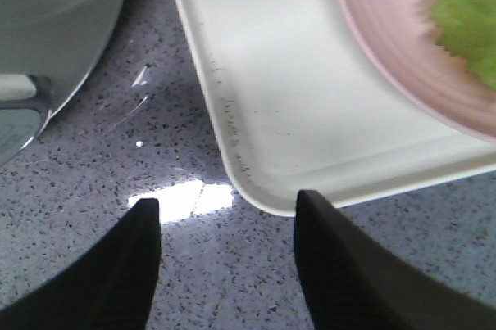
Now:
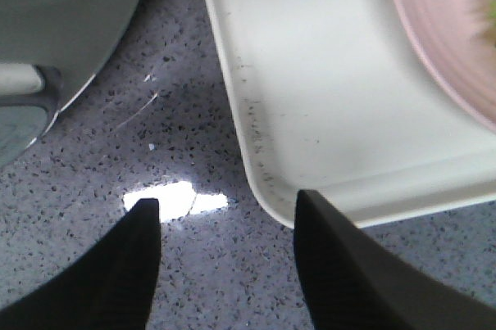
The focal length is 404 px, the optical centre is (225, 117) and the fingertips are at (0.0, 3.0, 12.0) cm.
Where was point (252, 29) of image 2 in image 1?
[224, 36]
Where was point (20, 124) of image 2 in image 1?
[17, 125]
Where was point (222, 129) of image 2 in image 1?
[202, 126]
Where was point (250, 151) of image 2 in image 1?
[227, 144]
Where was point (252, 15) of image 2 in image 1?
[222, 23]
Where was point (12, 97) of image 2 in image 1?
[9, 101]
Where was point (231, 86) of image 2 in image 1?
[206, 87]
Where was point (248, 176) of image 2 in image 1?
[226, 167]
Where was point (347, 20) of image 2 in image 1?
[307, 25]
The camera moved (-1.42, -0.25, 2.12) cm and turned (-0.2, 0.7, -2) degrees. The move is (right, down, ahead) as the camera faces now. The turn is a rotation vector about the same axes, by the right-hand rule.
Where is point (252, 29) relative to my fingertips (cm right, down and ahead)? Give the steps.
Match in image 1: (224, 36)
Lens distortion: small
Without the rotation = (224, 36) rotated by (0.2, -0.7, 2) degrees = (222, 34)
Parallax in x = 222 - 252 = -30 px
Pixels from centre = 222 - 225 = -3 px
Depth = (focal length * move right - pixels from centre * move ahead) / parallax = (404 * (-1.42) - (-3) * 2.12) / (-30) = (-573.68 - (-6.36)) / (-30) = -567.32 / (-30) = 18.9 cm
Right of the camera = (x - centre x) * depth / focal length = (252 - 225) * 18.9 / 404 = 1.3 cm
Down from the camera = (y - centre y) * depth / focal length = (29 - 117) * 18.9 / 404 = -4.1 cm
From the fingertips = (right, down, depth) - fingertips = (1.3, -4.1, 18.9) - (0.0, 3.0, 12.0) = (1.3, -7.1, 6.9) cm
Would the fingertips close on that exact spot? no
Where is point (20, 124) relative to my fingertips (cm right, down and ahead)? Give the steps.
Match in image 1: (17, 125)
Lens distortion: small
Without the rotation = (17, 125) rotated by (0.2, -0.7, 2) degrees = (11, 116)
Parallax in x = 11 - 20 = -9 px, too small to triangulate
Depth ~ 13.1 cm
Right of the camera = (x - centre x) * depth / focal length = (20 - 225) * 13.1 / 404 = -6.6 cm
Down from the camera = (y - centre y) * depth / focal length = (124 - 117) * 13.1 / 404 = 0.2 cm
From the fingertips = (right, down, depth) - fingertips = (-6.6, 0.2, 13.1) - (0.0, 3.0, 12.0) = (-6.6, -2.8, 1.1) cm
Would the fingertips close on that exact spot? no
